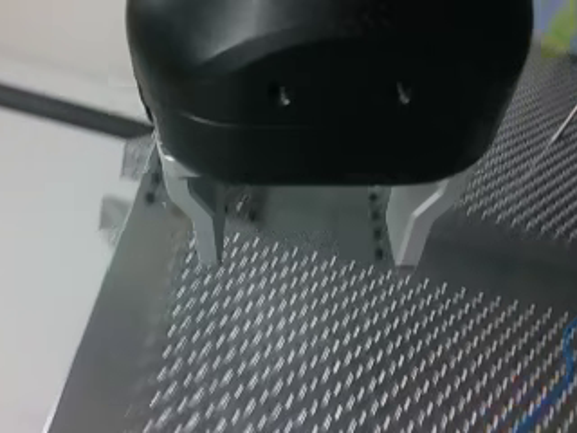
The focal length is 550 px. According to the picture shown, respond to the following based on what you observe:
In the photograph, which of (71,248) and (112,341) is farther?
(71,248)

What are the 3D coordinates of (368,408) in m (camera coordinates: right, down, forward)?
(0.063, 0.152, 0.433)

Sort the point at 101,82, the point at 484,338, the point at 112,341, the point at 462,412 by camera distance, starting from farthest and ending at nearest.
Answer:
the point at 101,82 → the point at 484,338 → the point at 462,412 → the point at 112,341

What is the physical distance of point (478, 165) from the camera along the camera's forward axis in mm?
765

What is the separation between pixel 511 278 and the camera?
1.989 feet

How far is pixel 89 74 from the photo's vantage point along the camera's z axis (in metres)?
0.72

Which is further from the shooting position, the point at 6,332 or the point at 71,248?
the point at 71,248

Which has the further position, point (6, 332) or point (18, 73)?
point (18, 73)

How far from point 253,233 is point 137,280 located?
0.13 meters

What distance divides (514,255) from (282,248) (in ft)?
0.94

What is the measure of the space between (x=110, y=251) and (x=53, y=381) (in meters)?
0.13

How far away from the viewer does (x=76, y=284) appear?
0.44m

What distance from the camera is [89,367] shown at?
0.39 m

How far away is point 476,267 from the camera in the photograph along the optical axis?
60.3 cm

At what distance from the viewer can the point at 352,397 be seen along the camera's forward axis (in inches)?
17.17

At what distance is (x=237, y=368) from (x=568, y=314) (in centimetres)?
37.6

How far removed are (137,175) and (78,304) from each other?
177mm

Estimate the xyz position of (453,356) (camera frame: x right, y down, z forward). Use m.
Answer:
(0.149, 0.127, 0.500)

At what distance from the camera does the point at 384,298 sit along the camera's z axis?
20.79 inches

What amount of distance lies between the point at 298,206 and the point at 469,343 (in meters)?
0.22

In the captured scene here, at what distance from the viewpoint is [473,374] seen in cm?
49.1

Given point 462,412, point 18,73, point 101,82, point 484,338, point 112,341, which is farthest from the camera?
point 101,82

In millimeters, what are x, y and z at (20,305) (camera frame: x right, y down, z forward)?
(-205, 68, 411)
